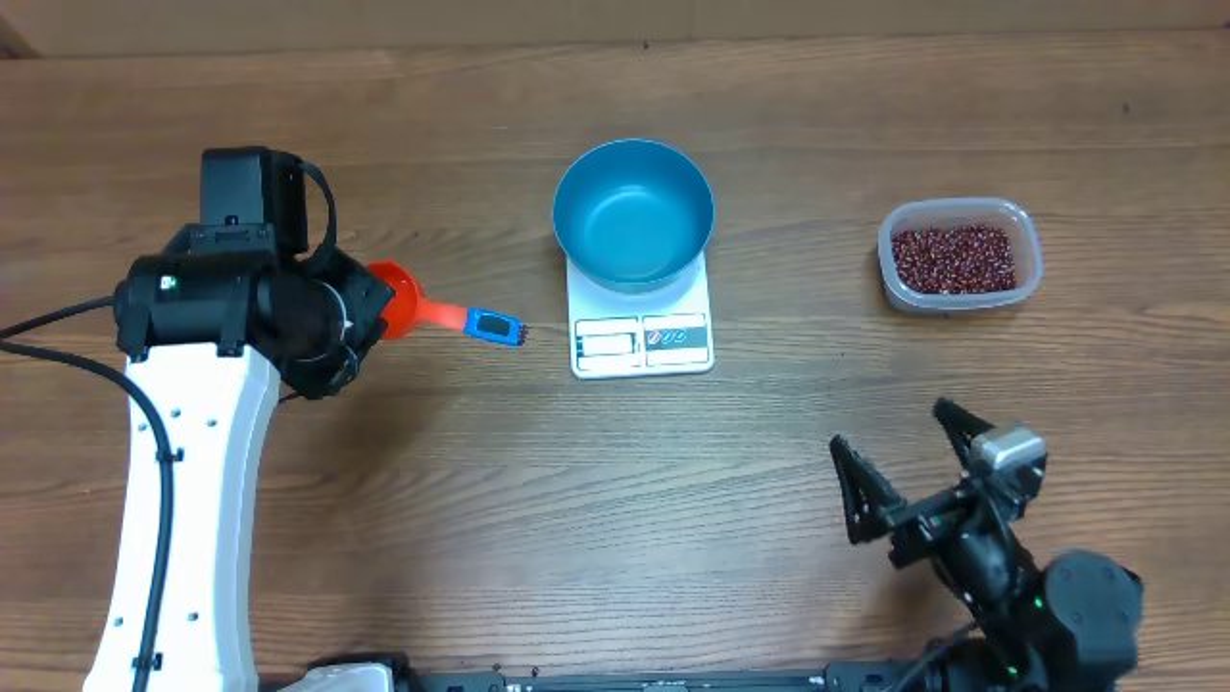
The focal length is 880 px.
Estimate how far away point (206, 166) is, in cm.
52.3
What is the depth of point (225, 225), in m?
0.521
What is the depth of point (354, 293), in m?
0.640
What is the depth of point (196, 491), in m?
0.421
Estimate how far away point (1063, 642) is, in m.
0.538
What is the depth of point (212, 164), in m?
0.523
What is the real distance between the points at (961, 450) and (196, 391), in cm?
56.4
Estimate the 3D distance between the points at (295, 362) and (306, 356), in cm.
5.2
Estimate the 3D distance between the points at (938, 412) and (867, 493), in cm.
12.4
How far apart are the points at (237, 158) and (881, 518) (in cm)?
48.8
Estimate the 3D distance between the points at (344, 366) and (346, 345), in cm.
1.9
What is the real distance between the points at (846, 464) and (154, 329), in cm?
48.5
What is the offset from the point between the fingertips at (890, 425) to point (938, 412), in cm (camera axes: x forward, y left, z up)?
1.5, -4.4, 1.0
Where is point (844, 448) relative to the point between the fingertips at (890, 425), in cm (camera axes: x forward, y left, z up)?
-2.6, 4.4, -1.6
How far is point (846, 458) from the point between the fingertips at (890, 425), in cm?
5.7
